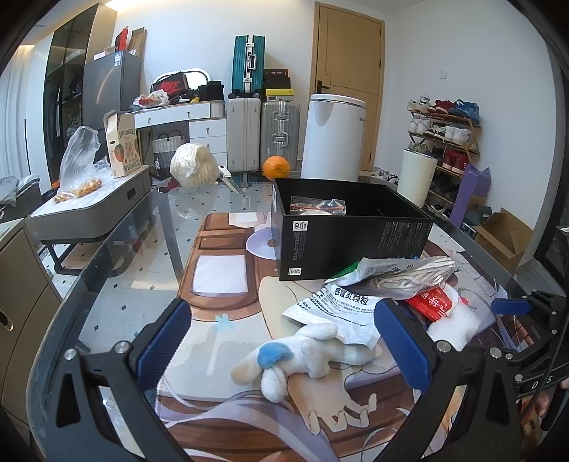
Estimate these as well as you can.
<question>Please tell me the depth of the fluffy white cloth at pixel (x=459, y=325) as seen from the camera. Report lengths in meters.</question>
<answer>Around 0.136 m.</answer>
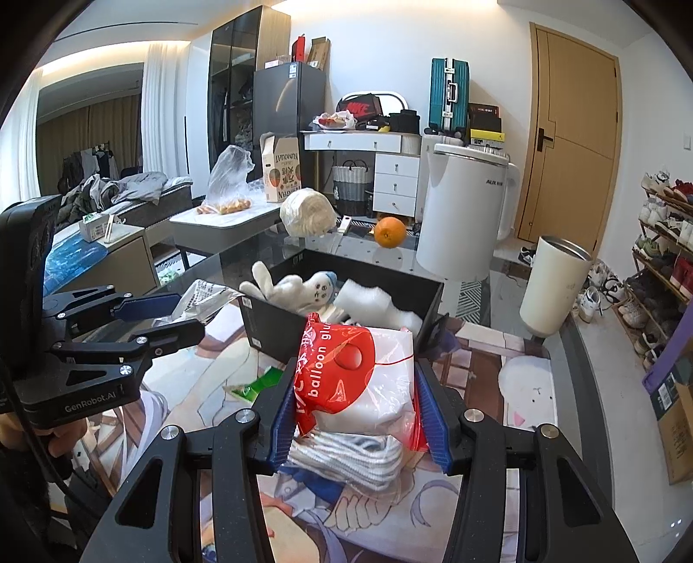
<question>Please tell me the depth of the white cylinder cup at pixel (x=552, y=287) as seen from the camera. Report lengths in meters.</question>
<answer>Around 0.270 m.</answer>
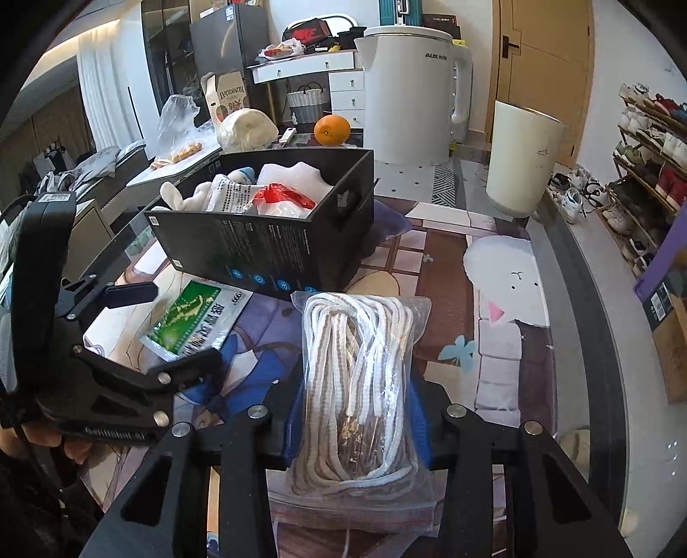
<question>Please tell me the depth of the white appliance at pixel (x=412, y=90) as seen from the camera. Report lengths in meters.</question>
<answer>Around 0.268 m.</answer>
